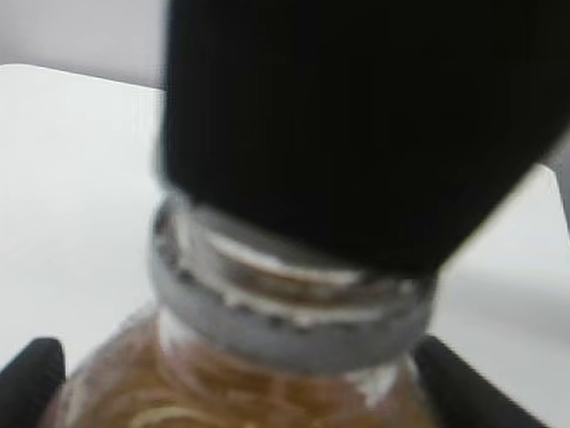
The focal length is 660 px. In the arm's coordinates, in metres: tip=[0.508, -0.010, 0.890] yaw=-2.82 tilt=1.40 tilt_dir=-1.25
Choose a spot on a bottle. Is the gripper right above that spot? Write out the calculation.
Bottle: pixel (255, 405)
Where the gripper would land: below the picture
Gap right in the picture ≈ 0.000 m
Gap up in the picture ≈ -0.031 m (as if seen from straight overhead; perspective puts the point's pixel above the landing spot)
Picture right, in the arm's axes = (cos(yaw), sin(yaw)) = (cos(-2.82), sin(-2.82)) = (-0.949, -0.316)
Picture up, in the arm's axes = (-sin(yaw), cos(yaw)) = (0.316, -0.949)
Move = gap right × picture right + gap up × picture up = 0.000 × (-0.949, -0.316) + (-0.031) × (0.316, -0.949) = (-0.010, 0.029) m
Target = tip + move = (0.508, -0.010) + (-0.010, 0.029) = (0.498, 0.019) m
Distance to move = √((-0.010)² + 0.029²) = 0.031 m
Lined up (within 0.02 m)? 0.031 ≥ 0.02, so no
